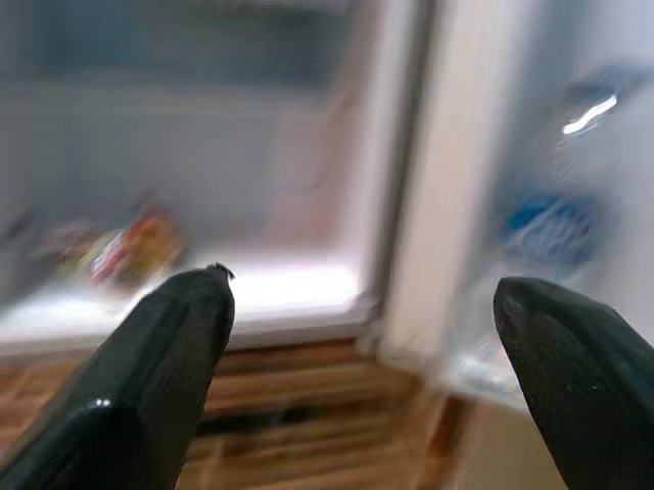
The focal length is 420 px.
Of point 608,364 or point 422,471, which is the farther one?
point 422,471

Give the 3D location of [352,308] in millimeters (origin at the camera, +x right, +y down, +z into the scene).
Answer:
(22, 73, 487)

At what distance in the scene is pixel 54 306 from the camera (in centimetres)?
39.7

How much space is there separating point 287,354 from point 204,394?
15.27 inches

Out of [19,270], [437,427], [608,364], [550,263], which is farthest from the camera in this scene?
[437,427]

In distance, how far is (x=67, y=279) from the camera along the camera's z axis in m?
0.43

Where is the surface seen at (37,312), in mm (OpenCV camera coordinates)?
(-281, 63, 391)

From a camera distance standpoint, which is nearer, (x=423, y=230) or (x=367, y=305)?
(x=423, y=230)

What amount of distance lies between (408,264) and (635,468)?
34.3cm

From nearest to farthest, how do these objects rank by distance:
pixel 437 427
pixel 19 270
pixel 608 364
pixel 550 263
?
pixel 608 364 < pixel 550 263 < pixel 19 270 < pixel 437 427

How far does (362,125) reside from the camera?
47.1cm

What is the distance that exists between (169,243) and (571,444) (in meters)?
0.45

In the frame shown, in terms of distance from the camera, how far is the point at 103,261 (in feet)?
1.43

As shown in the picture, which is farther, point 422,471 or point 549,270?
point 422,471

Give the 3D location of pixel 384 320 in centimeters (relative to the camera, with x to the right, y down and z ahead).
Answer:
(5.6, 8.0, 45.1)

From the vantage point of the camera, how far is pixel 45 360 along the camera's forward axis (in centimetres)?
37.7

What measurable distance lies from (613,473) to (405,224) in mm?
346

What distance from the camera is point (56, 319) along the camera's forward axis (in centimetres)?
39.5

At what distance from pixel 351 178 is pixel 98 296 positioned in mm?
303

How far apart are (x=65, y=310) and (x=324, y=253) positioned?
0.30 metres

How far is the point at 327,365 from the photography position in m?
0.48

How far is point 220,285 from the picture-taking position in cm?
8.9

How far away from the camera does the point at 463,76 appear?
0.32 meters
